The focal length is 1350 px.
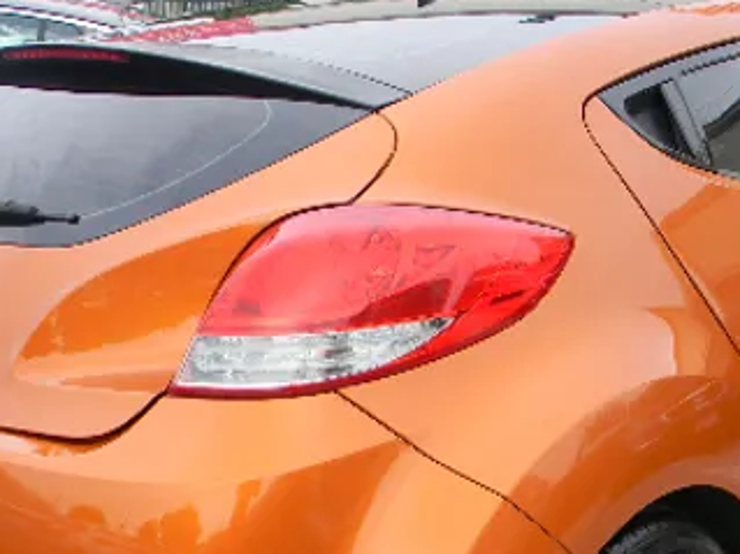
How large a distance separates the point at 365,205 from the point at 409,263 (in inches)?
4.2

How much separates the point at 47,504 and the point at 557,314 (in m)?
0.74

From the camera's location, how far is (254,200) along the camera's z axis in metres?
1.89

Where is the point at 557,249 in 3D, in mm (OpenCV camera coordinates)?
(272, -40, 1944)

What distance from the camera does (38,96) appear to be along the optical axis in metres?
2.33

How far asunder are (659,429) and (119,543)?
789mm

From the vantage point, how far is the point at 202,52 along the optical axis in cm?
226

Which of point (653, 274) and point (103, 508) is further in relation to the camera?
point (653, 274)

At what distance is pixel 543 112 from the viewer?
209cm

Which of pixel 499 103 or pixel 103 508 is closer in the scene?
pixel 103 508

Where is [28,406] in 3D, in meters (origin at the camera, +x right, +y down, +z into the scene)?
(-0.47, 0.18, 1.86)

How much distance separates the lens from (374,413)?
1744 mm

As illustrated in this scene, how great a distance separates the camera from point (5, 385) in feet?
6.23

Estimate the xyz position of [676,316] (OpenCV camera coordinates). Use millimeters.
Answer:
(472, 60, 2053)

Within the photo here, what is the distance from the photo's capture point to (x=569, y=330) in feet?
6.22

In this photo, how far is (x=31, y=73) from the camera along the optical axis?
2403 millimetres

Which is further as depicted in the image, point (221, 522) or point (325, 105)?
point (325, 105)

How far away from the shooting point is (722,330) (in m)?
2.12

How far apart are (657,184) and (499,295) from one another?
441 millimetres

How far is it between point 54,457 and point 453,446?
1.74 ft

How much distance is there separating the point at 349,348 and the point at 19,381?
1.56ft
